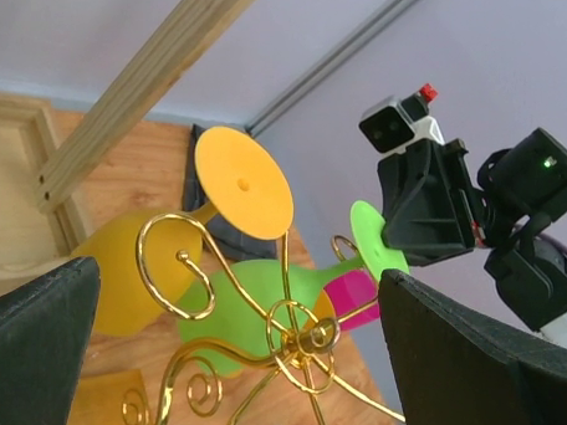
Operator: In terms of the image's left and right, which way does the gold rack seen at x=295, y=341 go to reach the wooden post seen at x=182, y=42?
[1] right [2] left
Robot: [2] left
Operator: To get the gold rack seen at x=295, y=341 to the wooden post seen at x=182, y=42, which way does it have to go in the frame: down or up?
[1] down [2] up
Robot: [2] up
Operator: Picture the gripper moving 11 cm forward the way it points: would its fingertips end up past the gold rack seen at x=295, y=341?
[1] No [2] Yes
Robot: [2] Yes
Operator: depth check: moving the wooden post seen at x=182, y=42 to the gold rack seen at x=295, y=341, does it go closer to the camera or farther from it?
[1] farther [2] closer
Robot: [2] closer
